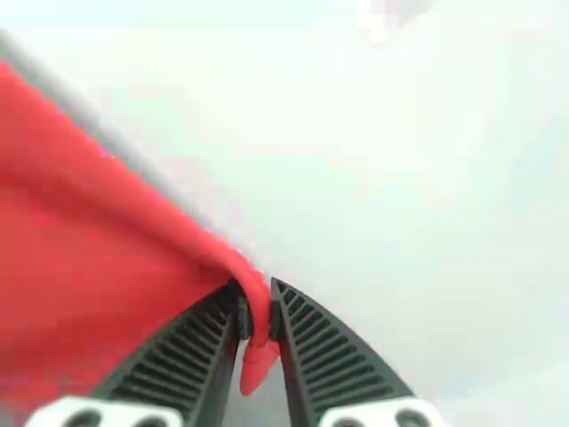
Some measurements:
In this picture, how far from the camera is point (270, 64)? Use cm. Roughly is fine. about 45 cm
Tell me the distance from the viewpoint to point (318, 189). Use cm. Roughly is fine. about 48 cm
Determine whether point (173, 38) is located at a distance greater than 62 cm from the camera. no
depth of point (267, 162)
Use cm. Roughly is fine. about 47 cm
Measure how far point (205, 14) and point (270, 64) are from each other. Use cm. Roughly is fine. about 9 cm
Distance between point (318, 189) and point (267, 162) please
Use cm. Roughly is fine. about 7 cm
Give the depth of point (205, 14) relative to the camera. Use cm. Roughly is fine. about 44 cm
How far away from the viewer does point (132, 85) sit? Use cm. Roughly is fine. about 45 cm
